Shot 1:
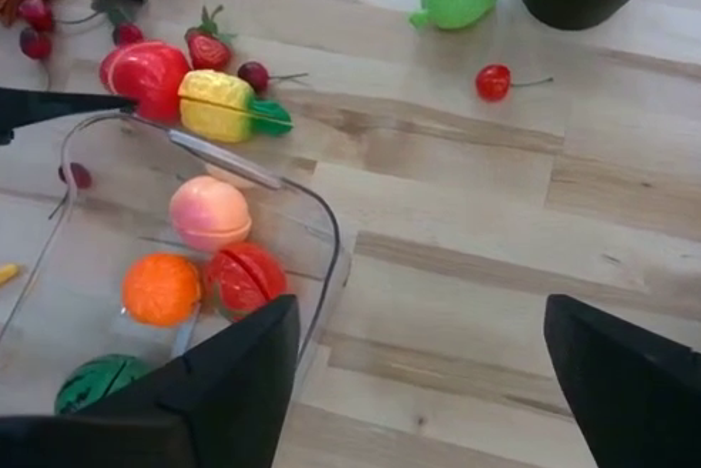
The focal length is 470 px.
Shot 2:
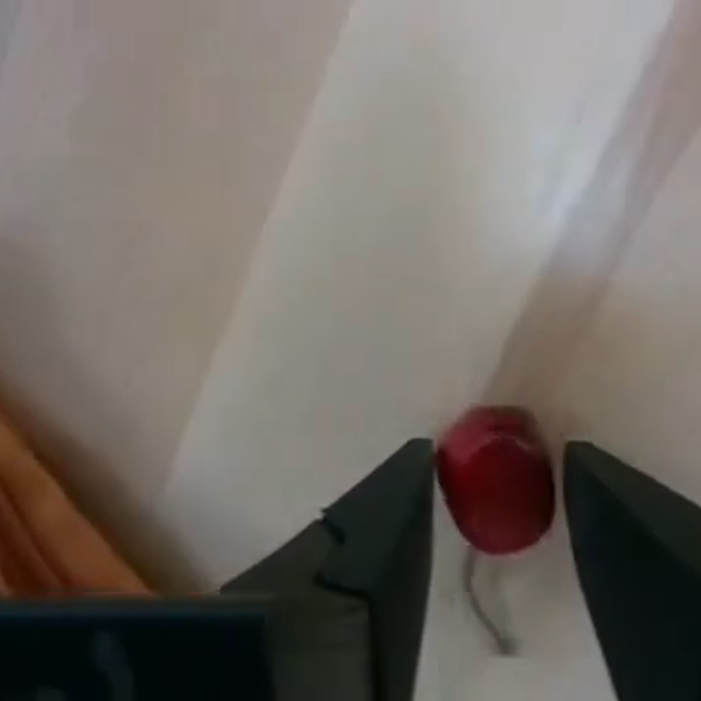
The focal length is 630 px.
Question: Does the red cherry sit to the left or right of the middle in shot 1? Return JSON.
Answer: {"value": "right"}

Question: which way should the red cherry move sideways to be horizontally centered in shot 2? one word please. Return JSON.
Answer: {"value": "left"}

